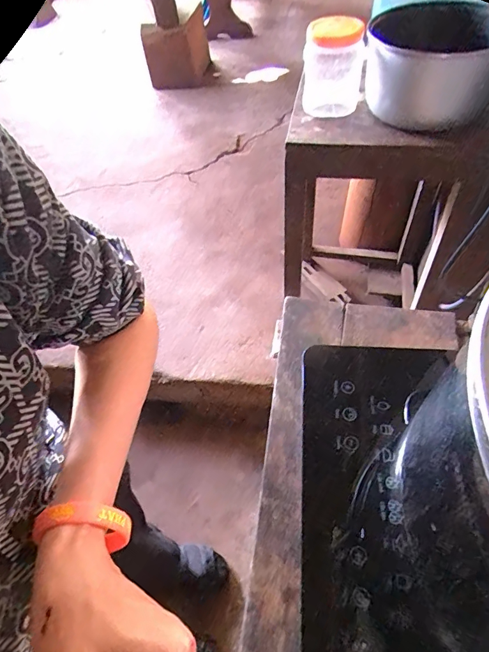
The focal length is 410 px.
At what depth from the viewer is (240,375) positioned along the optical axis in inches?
47.76

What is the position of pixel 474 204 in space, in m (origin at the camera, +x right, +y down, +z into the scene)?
(0.435, -0.230, 0.780)

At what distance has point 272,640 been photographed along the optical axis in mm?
329

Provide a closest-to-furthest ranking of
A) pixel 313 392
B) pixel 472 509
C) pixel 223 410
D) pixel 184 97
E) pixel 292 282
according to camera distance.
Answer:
pixel 472 509 → pixel 313 392 → pixel 292 282 → pixel 223 410 → pixel 184 97

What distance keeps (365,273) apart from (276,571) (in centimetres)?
111.8

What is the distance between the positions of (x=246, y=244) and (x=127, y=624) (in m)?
1.42

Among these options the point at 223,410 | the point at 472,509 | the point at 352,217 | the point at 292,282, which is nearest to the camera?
the point at 472,509

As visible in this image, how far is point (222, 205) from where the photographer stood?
167.7cm

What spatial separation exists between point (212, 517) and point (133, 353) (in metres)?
0.98

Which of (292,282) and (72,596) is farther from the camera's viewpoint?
(292,282)

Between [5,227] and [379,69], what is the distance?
0.70m

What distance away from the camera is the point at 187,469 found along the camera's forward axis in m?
1.24

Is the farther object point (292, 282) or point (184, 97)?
point (184, 97)

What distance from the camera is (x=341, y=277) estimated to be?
54.01 inches

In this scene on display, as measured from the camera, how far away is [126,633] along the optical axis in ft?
0.65

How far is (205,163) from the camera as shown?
185.6cm

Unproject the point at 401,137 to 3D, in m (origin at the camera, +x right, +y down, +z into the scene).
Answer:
(0.273, -0.328, 0.718)

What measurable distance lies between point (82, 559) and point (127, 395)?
12.9 cm

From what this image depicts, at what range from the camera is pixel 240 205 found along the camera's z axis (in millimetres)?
1663

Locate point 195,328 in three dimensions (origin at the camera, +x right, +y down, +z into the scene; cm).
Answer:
(-15.9, 0.9, 134.4)

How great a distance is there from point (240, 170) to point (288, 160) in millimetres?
1123

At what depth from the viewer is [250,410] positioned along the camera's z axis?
1.18 meters
